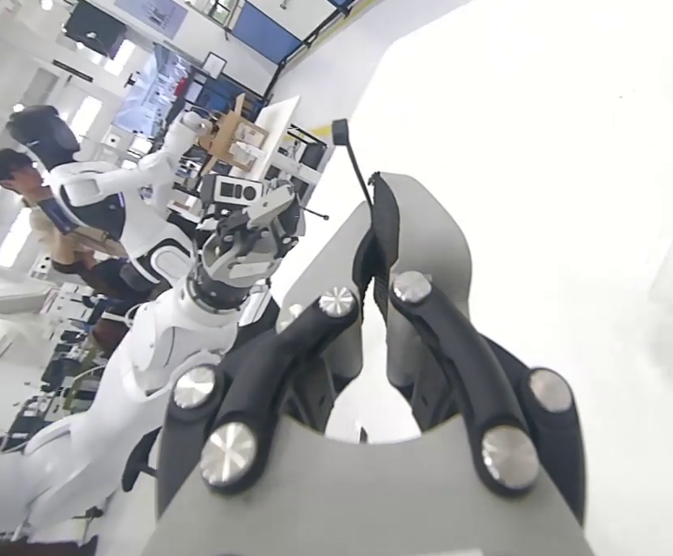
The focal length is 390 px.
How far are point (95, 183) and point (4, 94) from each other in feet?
16.711

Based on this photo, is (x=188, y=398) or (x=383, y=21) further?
(x=383, y=21)

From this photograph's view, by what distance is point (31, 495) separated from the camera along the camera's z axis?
1.871 feet

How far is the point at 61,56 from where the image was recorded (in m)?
4.786

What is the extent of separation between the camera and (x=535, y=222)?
28.5 cm

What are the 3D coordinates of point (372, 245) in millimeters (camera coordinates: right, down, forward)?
(12, -11, 104)

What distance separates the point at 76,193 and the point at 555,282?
5.680 feet

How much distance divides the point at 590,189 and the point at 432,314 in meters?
0.259

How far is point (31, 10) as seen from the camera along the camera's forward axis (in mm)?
4475

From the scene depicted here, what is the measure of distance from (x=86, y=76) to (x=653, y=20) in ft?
21.346

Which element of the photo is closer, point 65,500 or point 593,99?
point 593,99

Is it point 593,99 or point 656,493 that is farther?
point 593,99

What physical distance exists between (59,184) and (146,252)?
0.417 metres

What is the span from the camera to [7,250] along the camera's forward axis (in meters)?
5.566

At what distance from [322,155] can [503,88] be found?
2391 mm

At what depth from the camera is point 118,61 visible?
4716mm

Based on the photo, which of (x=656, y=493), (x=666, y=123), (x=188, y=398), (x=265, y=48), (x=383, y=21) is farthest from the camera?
(x=265, y=48)

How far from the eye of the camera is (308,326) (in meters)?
0.083

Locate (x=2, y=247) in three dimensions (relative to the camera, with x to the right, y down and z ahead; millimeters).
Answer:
(-4461, -515, 5538)

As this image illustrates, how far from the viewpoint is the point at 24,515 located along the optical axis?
0.572 metres

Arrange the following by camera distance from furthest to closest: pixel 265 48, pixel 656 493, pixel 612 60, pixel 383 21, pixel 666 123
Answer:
1. pixel 265 48
2. pixel 383 21
3. pixel 612 60
4. pixel 666 123
5. pixel 656 493

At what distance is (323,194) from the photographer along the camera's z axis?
69.0 centimetres

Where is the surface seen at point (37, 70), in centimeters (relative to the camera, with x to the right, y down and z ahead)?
(-388.0, -276.6, 481.8)
